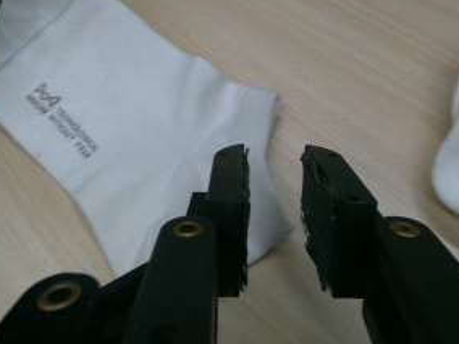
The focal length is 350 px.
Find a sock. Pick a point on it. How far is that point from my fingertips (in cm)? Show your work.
Where the fingertips would meet: at (271, 172), depth ≈ 11.2 cm
Sock: at (122, 110), depth ≈ 15.7 cm
Forward = object depth - fingertip depth = 15.7 - 11.2 = 4.5 cm
Right of the fingertips ≈ -6.3 cm
Down from the fingertips ≈ -2.5 cm
Distance = sqrt(forward^2 + right^2 + down^2) = sqrt(4.5^2 + (-6.3)^2 + (-2.5)^2) = 8.1 cm
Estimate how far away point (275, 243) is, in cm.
12.8
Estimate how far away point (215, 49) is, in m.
0.17
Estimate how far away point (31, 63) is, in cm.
17.1
